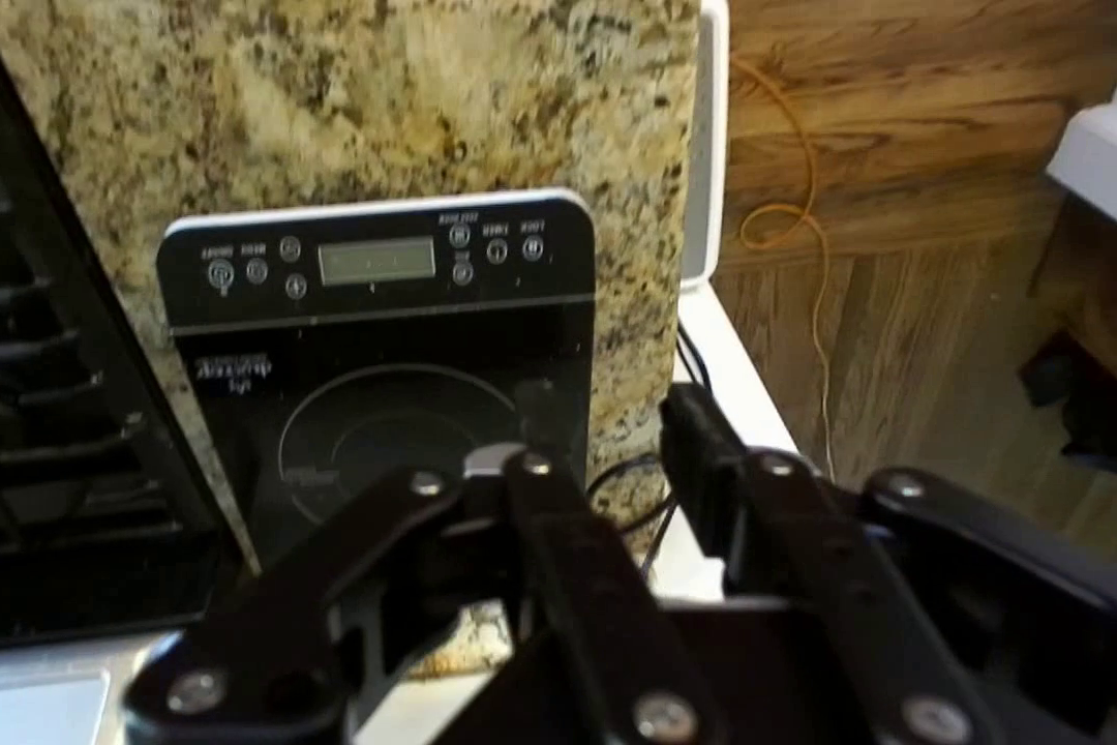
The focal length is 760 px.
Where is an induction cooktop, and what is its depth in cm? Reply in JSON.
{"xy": [392, 363], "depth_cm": 54.2}
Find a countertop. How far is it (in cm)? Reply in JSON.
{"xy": [392, 103], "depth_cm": 48.8}
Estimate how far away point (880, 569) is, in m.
0.094
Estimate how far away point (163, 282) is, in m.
0.499
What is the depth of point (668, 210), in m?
0.550
